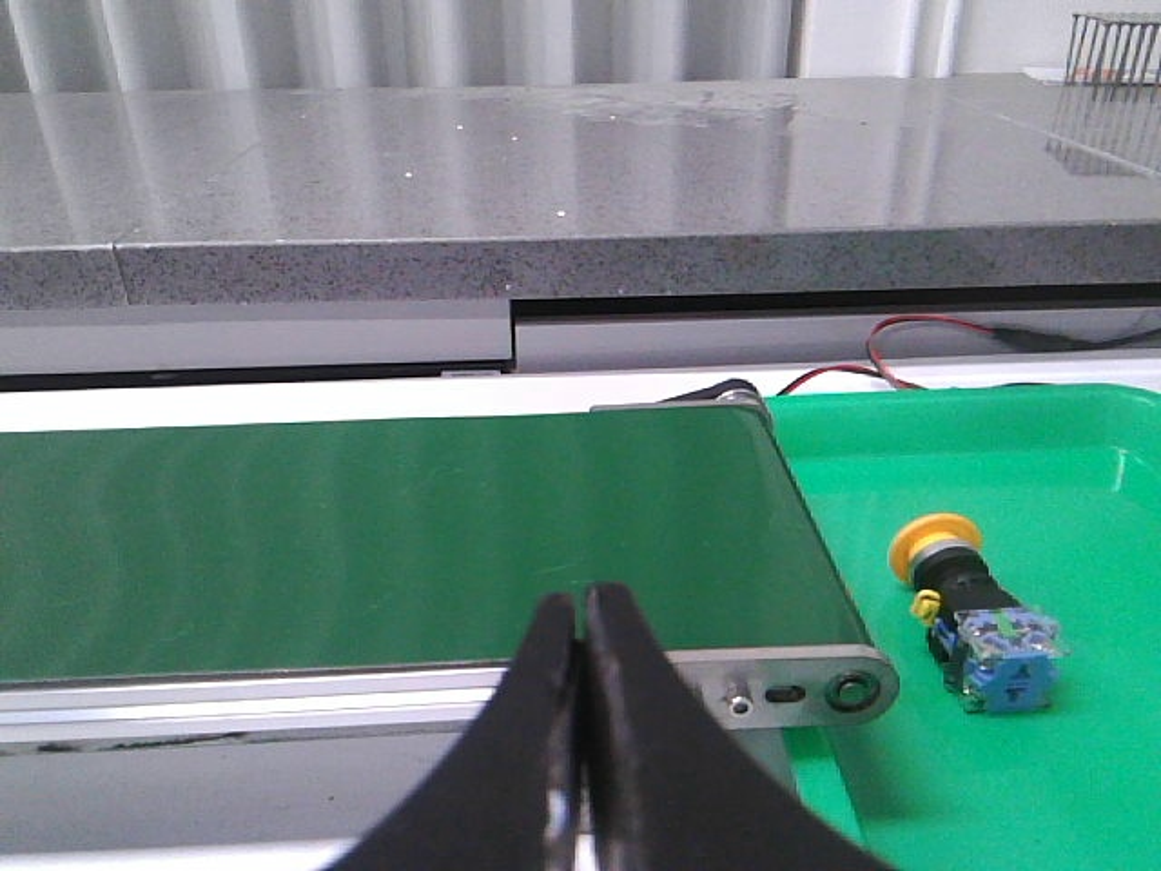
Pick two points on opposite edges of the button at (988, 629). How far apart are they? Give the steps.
True size ≈ 8.1 cm
Edges: (936, 514), (1026, 711)
Size in the image = sqrt((1026 - 936)^2 + (711 - 514)^2) = 217 px
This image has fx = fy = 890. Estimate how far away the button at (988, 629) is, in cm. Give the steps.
Depth = focal length * true size / size in the image = 890 * 8.1 / 217 = 33.2 cm
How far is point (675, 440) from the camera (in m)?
0.37
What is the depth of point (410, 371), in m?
0.58
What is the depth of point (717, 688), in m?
0.26
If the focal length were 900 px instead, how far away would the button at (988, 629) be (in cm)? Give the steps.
Depth = focal length * true size / size in the image = 900 * 8.1 / 217 = 33.6 cm
